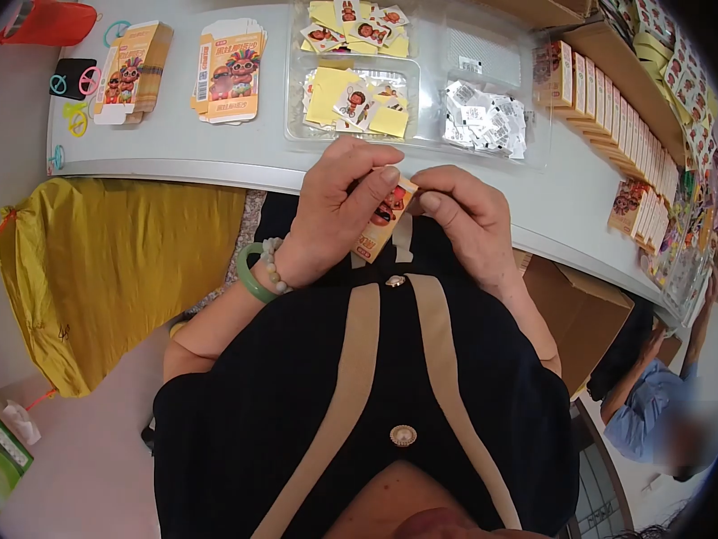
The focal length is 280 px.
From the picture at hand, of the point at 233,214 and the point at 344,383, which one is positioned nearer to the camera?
the point at 344,383

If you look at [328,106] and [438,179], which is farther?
[328,106]

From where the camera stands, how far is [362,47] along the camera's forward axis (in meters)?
0.231

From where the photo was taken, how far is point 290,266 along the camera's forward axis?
231 millimetres

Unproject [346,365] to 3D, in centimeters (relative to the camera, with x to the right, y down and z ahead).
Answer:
(-0.7, 6.4, 17.6)

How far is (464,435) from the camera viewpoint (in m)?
0.156

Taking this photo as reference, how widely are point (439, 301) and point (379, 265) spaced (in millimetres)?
85

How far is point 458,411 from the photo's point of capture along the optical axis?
168mm

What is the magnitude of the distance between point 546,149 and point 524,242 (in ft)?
0.570

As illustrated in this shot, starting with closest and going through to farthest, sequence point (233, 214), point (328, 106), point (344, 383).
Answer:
point (344, 383) < point (328, 106) < point (233, 214)

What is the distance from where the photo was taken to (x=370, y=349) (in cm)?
18.4

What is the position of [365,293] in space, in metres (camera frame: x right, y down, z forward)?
(0.005, 0.019, 0.218)

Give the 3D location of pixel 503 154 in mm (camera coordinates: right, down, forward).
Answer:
(185, -144, 293)

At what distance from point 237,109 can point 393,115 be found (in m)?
0.183

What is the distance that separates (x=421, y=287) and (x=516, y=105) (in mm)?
276

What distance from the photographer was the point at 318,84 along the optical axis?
25.5cm

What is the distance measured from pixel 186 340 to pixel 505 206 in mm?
361

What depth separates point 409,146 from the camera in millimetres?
298

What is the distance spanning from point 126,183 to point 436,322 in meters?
0.628

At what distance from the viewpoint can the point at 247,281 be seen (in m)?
0.245

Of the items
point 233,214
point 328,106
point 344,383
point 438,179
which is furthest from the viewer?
point 233,214

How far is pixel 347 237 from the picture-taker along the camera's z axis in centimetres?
21.7
